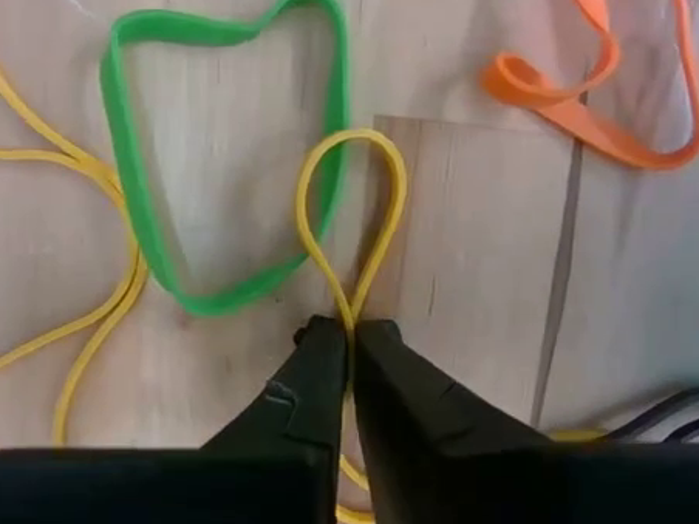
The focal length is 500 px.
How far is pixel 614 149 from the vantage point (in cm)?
11.2

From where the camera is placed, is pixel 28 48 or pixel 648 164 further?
pixel 648 164

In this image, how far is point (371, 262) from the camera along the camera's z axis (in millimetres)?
106

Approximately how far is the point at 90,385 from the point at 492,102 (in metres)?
0.103

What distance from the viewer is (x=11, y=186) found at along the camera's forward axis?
9.5 centimetres

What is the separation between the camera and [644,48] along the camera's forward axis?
0.364 feet

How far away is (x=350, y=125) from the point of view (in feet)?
0.340

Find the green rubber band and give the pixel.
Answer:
(220, 170)

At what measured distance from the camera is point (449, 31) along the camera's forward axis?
0.342 ft

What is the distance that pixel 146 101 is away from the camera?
9.7 cm

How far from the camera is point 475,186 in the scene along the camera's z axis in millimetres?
109

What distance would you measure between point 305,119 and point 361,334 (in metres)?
0.045

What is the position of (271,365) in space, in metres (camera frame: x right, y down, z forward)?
(-0.017, 0.022, 0.108)

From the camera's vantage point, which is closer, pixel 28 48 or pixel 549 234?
pixel 28 48

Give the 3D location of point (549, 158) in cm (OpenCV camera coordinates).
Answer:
(4.2, -2.2, 11.1)

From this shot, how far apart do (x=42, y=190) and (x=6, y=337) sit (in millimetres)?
32

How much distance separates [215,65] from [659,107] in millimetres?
94
